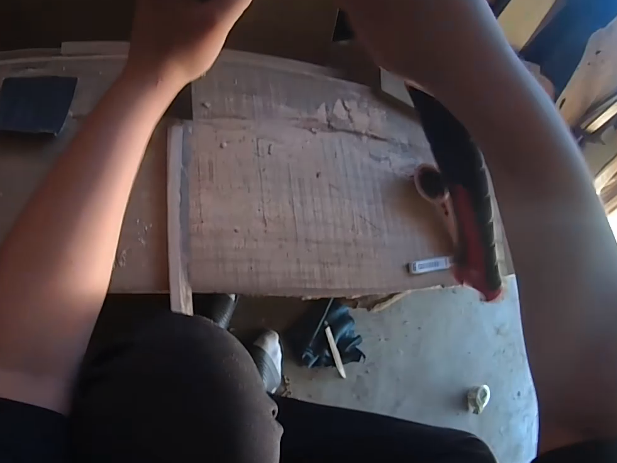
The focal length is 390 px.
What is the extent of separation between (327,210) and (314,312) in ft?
1.128

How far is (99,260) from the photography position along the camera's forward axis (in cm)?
23.6

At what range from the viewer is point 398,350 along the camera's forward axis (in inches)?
34.27

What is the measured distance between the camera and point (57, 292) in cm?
19.9

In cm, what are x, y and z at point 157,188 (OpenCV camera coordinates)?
(-15.8, -4.9, 39.1)

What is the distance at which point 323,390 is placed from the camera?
76.3 cm

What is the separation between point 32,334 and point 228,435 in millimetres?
137

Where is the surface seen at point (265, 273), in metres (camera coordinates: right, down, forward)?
(-0.047, 0.047, 0.429)

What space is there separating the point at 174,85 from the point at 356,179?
309mm

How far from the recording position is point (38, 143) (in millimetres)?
343

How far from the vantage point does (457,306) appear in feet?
3.309

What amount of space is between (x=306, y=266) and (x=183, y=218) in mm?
152

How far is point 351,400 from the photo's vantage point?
2.558 feet

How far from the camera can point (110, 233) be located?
0.244 meters

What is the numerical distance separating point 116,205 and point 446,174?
0.221m

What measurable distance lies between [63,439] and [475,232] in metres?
0.294

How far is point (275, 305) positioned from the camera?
0.752 m

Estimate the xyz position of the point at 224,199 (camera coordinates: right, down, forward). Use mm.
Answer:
(-93, -37, 429)
